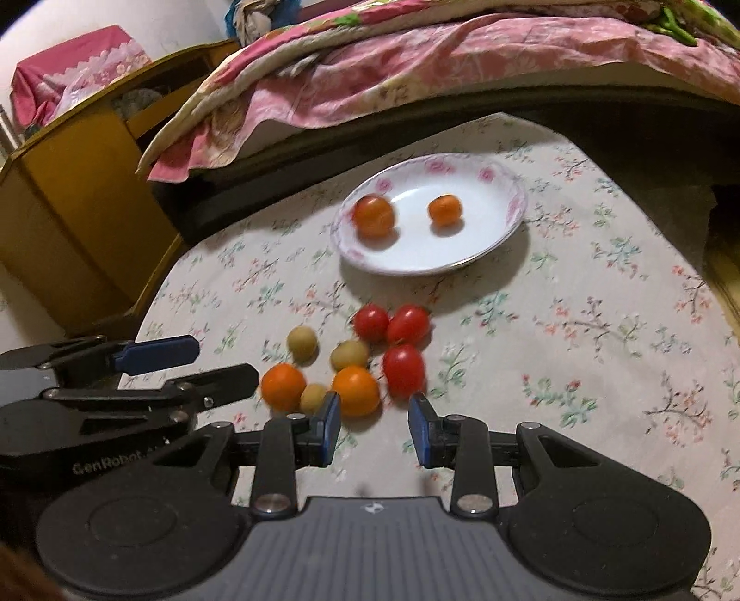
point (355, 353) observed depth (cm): 24
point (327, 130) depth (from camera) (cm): 40
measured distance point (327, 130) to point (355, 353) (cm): 32
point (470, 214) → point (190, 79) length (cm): 129
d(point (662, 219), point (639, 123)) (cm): 21
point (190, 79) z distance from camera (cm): 92
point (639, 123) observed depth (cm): 33
